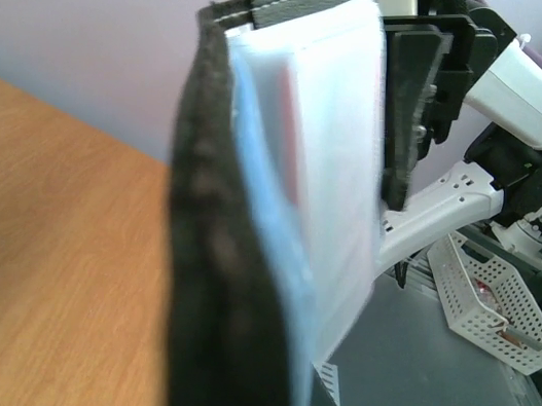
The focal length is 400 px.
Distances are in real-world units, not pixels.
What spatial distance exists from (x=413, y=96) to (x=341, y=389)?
46.7 cm

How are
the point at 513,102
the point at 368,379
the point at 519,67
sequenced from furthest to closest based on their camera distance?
the point at 368,379
the point at 513,102
the point at 519,67

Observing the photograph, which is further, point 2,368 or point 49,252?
point 49,252

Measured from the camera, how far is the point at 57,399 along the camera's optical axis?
0.347m

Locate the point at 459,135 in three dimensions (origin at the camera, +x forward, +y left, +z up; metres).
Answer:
(0.712, -0.326, 0.117)

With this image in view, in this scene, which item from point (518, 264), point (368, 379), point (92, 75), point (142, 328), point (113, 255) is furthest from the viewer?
point (518, 264)

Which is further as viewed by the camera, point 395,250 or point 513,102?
point 395,250

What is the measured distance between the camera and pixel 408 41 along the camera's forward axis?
0.559 feet

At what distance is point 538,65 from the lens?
1.230 feet

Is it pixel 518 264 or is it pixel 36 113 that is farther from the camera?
pixel 518 264

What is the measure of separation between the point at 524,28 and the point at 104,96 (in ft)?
2.256

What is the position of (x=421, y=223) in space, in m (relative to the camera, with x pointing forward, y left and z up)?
(0.451, -0.166, -0.023)

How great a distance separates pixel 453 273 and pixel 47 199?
75.6 centimetres

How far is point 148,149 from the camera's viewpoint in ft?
2.476

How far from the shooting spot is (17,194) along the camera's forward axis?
1.647 feet

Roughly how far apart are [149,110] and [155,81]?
0.053m

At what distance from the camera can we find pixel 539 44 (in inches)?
25.02

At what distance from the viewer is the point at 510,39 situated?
308mm

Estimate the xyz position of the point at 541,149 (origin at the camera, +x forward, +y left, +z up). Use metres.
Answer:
(0.419, -0.275, 0.054)

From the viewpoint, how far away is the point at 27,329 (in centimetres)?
38.1

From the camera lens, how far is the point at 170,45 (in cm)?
66.6

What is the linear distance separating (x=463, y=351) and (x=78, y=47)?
2.854 ft

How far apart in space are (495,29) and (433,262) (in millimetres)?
709
